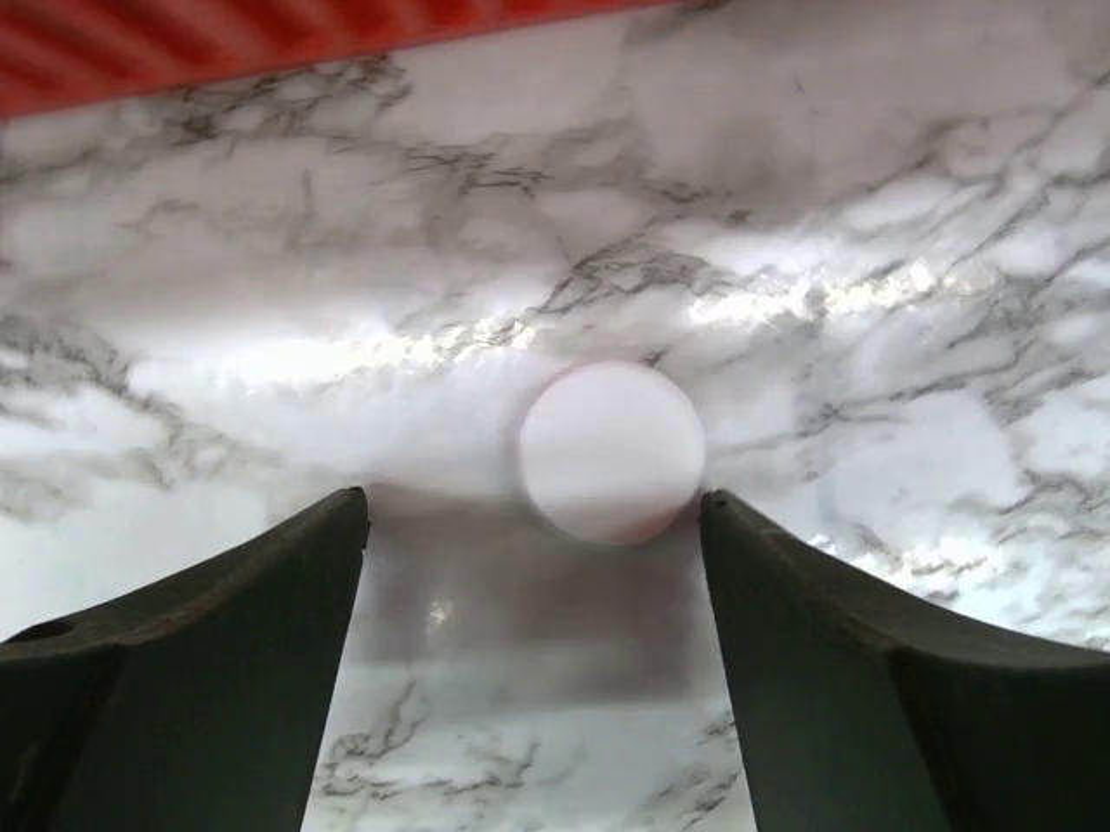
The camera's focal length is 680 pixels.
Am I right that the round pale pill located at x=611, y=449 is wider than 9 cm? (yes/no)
No.
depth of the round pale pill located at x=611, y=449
15 cm.
